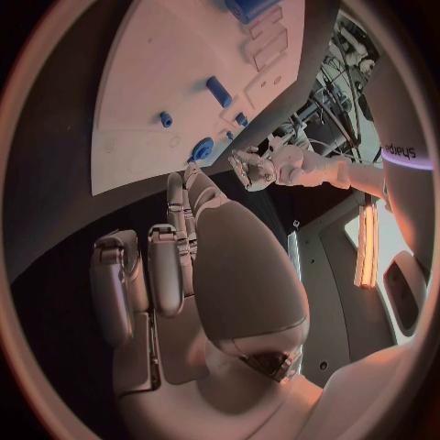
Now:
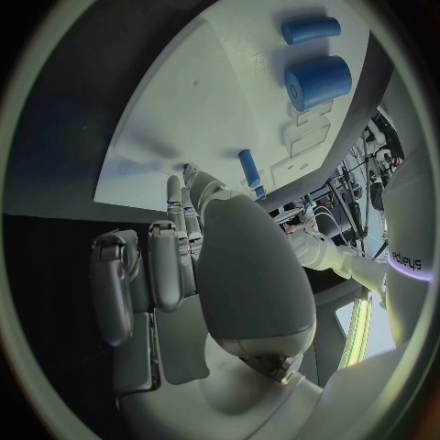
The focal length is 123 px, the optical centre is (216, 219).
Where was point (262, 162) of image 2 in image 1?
[233, 86]
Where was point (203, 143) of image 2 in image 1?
[171, 87]
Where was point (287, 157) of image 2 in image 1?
[256, 74]
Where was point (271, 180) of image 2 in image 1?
[249, 103]
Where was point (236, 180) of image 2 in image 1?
[214, 114]
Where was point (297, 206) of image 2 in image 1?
[288, 132]
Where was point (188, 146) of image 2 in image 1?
[159, 95]
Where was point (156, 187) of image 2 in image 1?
[143, 151]
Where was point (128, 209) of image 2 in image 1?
[125, 188]
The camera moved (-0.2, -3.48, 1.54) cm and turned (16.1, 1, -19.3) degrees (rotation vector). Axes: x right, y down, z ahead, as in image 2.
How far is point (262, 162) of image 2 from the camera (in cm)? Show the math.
Match in image 1: (233, 86)
Lens distortion: too large to triangulate
Estimated depth ≈ 19.9 cm
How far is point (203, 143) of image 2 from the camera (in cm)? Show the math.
Match in image 1: (171, 87)
Lens distortion: too large to triangulate
Estimated depth ≈ 12.6 cm
